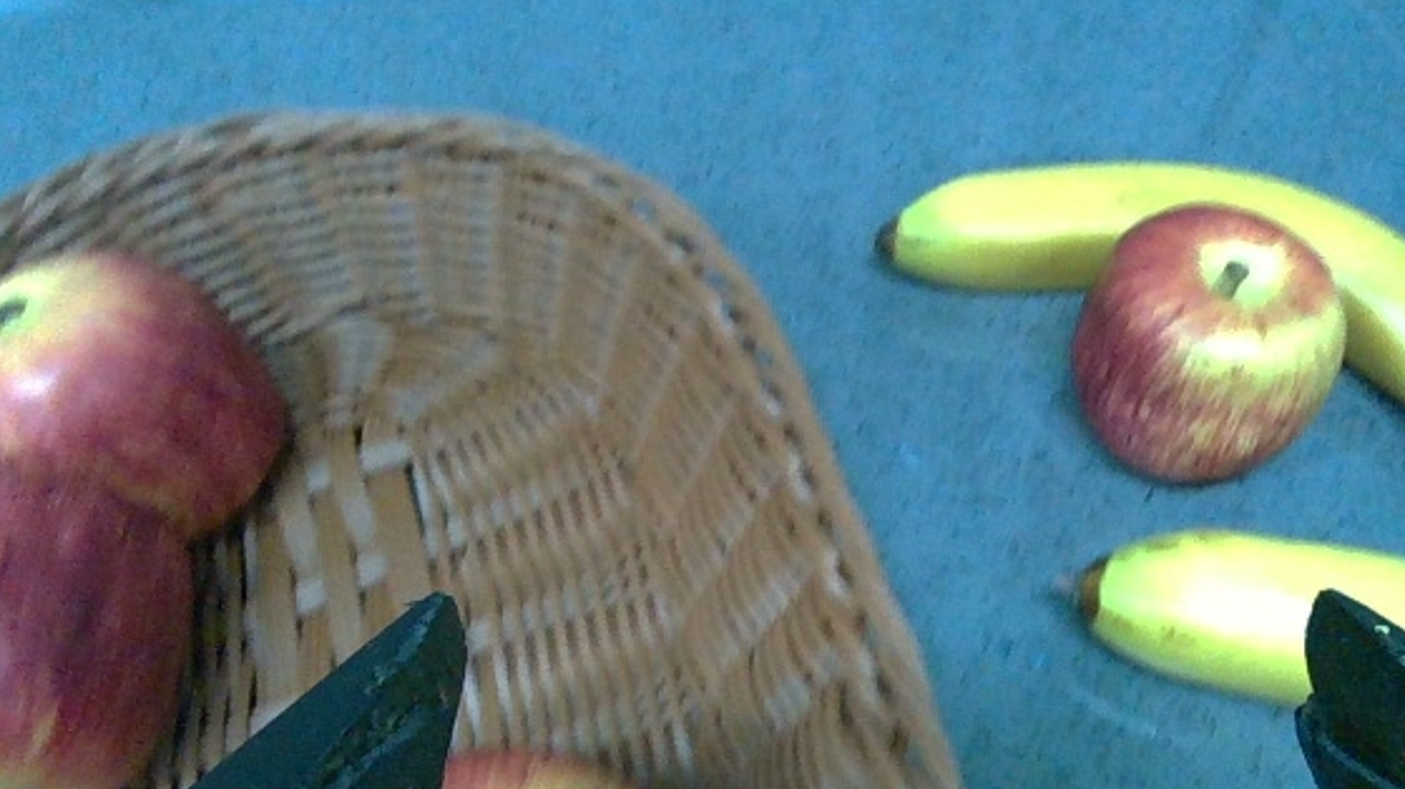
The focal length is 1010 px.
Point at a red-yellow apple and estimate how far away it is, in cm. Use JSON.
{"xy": [1207, 353], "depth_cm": 24.5}
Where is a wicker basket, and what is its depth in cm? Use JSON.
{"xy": [559, 428], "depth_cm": 28.1}
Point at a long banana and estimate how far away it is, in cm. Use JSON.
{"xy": [1207, 609], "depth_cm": 23.1}
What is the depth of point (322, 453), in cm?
27.5
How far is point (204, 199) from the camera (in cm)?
27.4
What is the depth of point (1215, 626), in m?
0.230
